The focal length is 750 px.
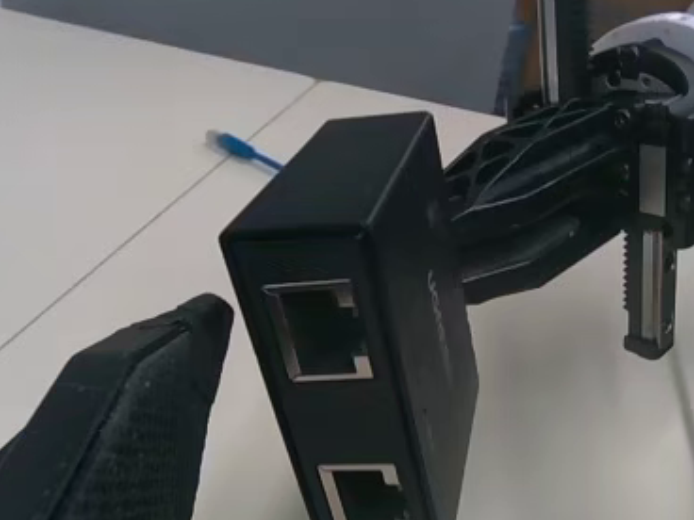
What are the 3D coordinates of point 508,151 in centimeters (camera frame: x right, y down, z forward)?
(3.7, -2.5, 16.7)

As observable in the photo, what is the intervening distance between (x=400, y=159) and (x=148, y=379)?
0.062 metres

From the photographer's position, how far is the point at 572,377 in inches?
12.79

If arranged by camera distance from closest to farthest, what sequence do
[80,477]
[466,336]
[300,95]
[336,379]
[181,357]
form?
1. [80,477]
2. [181,357]
3. [336,379]
4. [466,336]
5. [300,95]

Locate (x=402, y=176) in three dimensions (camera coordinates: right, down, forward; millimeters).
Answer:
(9, -14, 121)

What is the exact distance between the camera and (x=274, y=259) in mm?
107

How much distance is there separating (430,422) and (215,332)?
43 millimetres

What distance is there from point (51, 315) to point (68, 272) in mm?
34

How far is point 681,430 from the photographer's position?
304 mm

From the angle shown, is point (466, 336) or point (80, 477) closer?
point (80, 477)

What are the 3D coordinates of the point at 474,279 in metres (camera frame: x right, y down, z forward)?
(0.028, 0.004, 0.162)

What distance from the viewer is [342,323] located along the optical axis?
0.109 meters

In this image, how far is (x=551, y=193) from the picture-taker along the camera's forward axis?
0.536 feet

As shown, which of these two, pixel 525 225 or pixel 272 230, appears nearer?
pixel 272 230

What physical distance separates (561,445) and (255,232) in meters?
0.226

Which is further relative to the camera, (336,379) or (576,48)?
(576,48)

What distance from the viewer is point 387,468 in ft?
0.390

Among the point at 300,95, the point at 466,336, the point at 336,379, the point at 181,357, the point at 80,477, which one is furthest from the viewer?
the point at 300,95

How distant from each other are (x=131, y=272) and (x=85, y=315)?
3.8cm

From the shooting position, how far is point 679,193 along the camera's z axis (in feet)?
0.525

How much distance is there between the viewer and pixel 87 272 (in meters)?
0.371

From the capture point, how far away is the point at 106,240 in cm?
39.6
